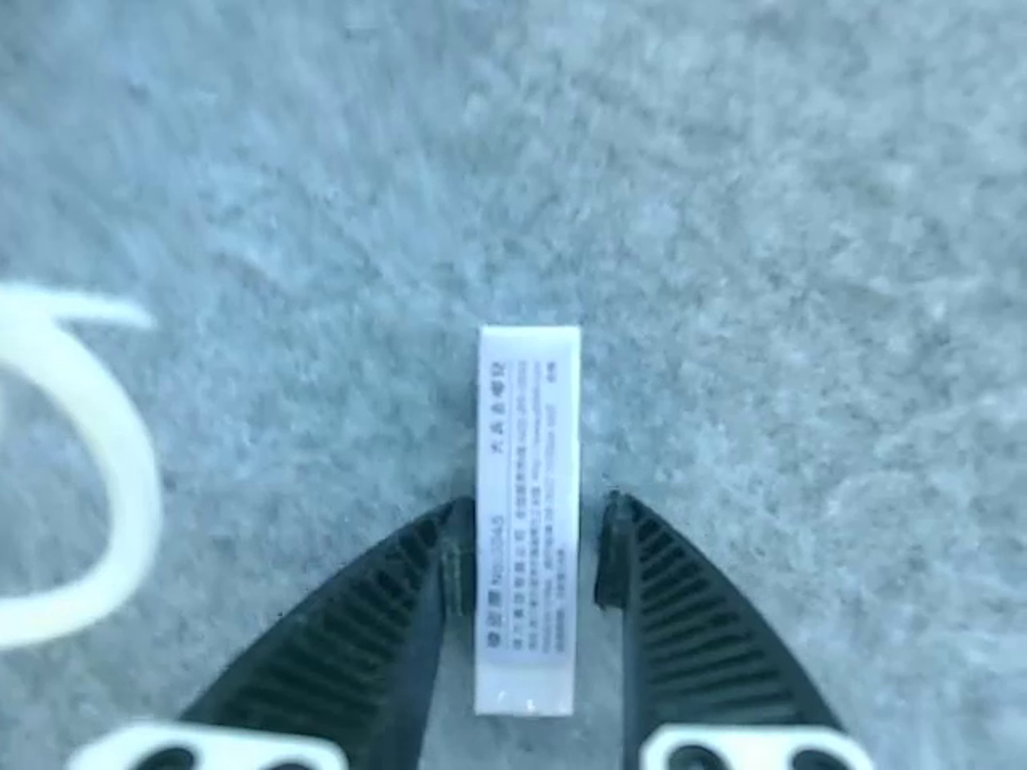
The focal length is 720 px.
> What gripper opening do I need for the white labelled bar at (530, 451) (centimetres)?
1.6
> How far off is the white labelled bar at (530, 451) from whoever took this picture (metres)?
0.112
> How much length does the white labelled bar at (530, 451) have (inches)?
2.5
